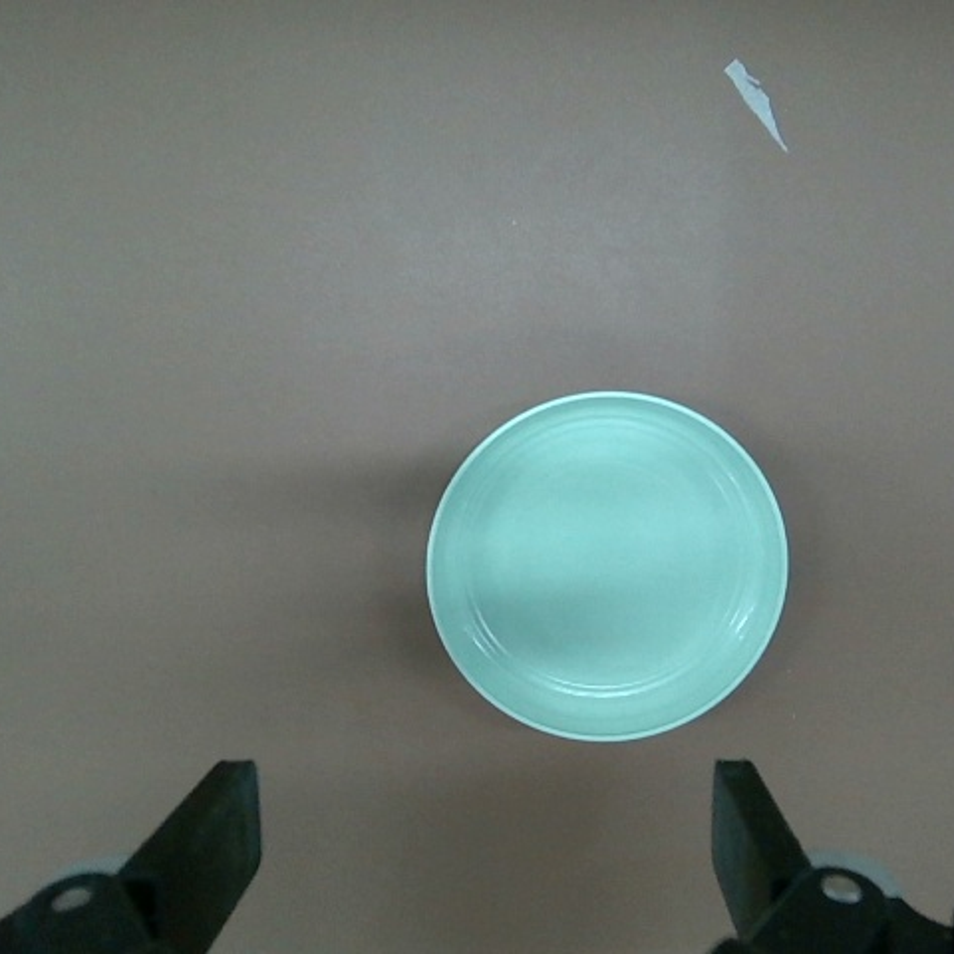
Relative to the white paper scrap at (750, 88), how far left/right, up/down and forward/back is the green plate at (607, 541), using the camera's directions?
1. right by 74 mm / up by 244 mm / forward by 32 mm 2. right by 74 mm / down by 244 mm / forward by 32 mm 3. left by 74 mm / down by 244 mm / forward by 32 mm 4. left by 74 mm / up by 244 mm / forward by 32 mm
Answer: 3. left by 74 mm / down by 244 mm / forward by 32 mm
Do you think the green plate at (607, 541) is too wide for the gripper fingers if they open to 330 mm?
1. No 2. Yes
Answer: 1. No
